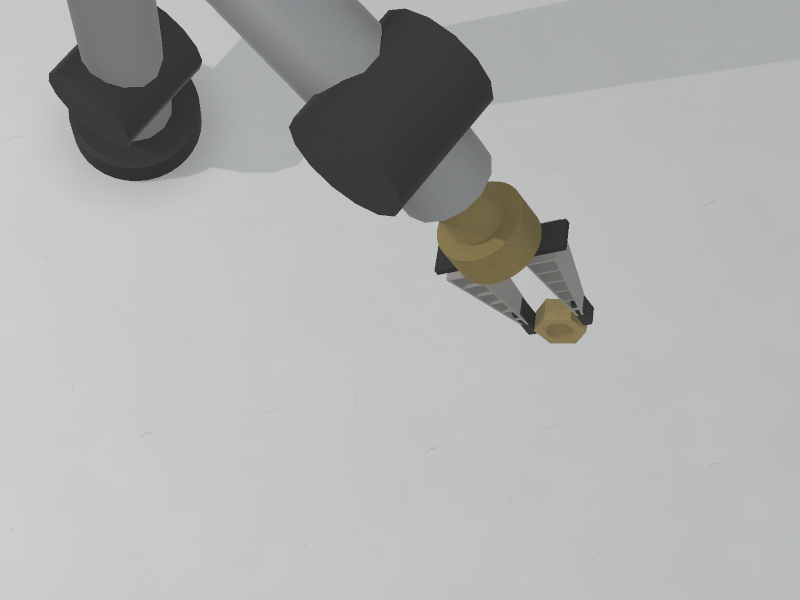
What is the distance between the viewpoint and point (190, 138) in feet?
4.66

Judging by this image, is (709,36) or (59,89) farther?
(709,36)

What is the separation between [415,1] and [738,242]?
36.2 centimetres

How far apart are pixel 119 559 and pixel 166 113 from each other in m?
0.37

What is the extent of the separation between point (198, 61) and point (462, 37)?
0.26 meters

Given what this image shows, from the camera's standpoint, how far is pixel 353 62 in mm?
972

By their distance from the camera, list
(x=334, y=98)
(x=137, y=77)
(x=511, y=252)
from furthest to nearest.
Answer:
(x=137, y=77) → (x=511, y=252) → (x=334, y=98)

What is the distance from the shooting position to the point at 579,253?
4.711 ft

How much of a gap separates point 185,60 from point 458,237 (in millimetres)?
379

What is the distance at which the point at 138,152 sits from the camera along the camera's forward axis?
140.9 centimetres

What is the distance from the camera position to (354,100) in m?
0.96

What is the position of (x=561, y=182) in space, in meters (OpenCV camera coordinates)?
(0.141, -0.103, 1.457)

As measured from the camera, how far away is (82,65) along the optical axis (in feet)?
4.32

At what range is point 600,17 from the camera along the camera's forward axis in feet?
4.97

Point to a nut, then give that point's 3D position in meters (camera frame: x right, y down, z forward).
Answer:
(558, 323), at (0.110, 0.016, 1.161)

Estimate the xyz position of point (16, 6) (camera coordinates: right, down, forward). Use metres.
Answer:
(-0.342, -0.262, 1.488)

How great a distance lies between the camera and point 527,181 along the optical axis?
1456 mm

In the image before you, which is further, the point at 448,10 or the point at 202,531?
the point at 448,10
